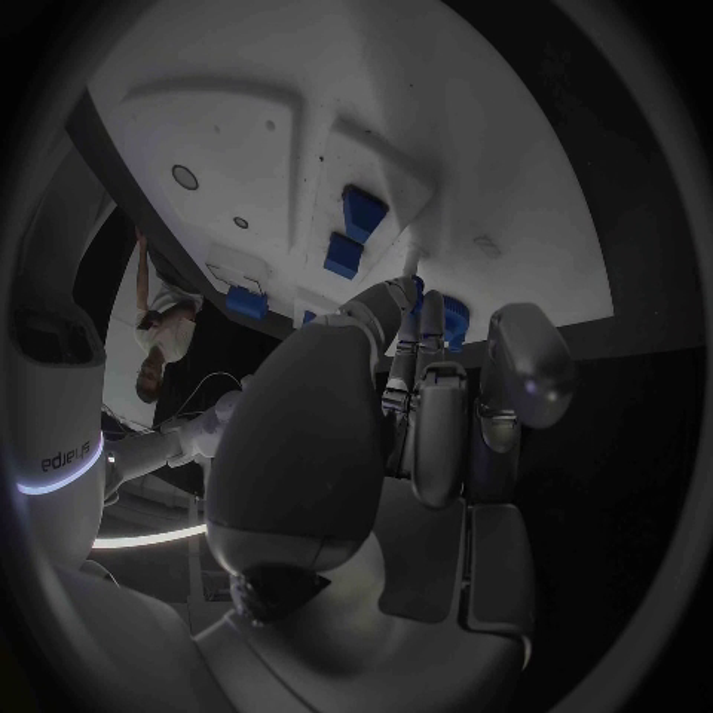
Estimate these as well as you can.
Camera distance of the white task board @ [296, 135] (cm)? Roughly is fine. Number only.
7

distance from camera to the peg @ [452, 317] (cm)? Roughly is fine. Number only.
17

how far is the white task board @ [296, 135] from the peg @ [452, 317] in real life
(in cm) Roughly is fine. Number only.
16

Distance of pixel [280, 268] from the lens (cm)? Roughly is fine. Number only.
21

Depth of pixel [345, 271] from the viewer (cm)? Roughly is fine. Number only.
13

Is pixel [320, 140] at a shallower depth than pixel [441, 236]? Yes or no?
yes

Distance of pixel [388, 161] from the lens (cm)? Roughly is fine. Number only.
7

How much distance separates the camera from pixel [340, 198] (cm)? Roughly is fine. Number only.
10

